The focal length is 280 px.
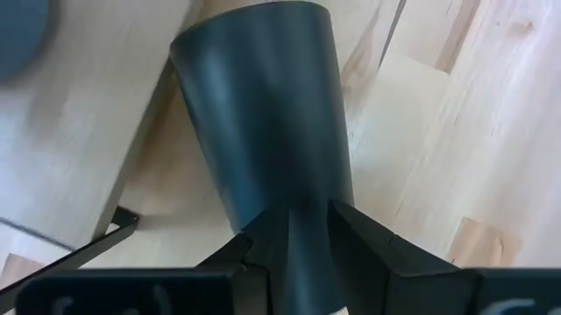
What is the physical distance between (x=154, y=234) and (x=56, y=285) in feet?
0.520

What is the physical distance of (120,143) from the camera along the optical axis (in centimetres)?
13.0

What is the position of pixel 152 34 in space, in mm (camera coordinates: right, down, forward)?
(-59, -57, 127)

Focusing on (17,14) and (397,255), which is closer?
(397,255)

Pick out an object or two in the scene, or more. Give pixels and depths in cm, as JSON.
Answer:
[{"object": "black cup", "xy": [264, 114], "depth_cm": 10.1}]

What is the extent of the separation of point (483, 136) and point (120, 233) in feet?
0.752

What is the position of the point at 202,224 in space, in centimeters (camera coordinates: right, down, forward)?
(-5.1, 4.1, 18.1)

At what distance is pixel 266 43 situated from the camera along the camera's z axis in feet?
0.327

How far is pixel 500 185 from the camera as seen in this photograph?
183 mm

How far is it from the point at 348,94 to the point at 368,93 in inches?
0.50

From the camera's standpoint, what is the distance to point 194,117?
11.7 cm

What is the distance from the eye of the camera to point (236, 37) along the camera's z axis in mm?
99

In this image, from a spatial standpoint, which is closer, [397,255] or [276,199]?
[397,255]

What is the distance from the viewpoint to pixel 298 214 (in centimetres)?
10.7

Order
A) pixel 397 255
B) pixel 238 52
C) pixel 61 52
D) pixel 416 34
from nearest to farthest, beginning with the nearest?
pixel 397 255 → pixel 238 52 → pixel 61 52 → pixel 416 34

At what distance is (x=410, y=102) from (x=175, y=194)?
160 millimetres

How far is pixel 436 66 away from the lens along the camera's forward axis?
178 mm

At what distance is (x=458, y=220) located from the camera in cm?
18.4
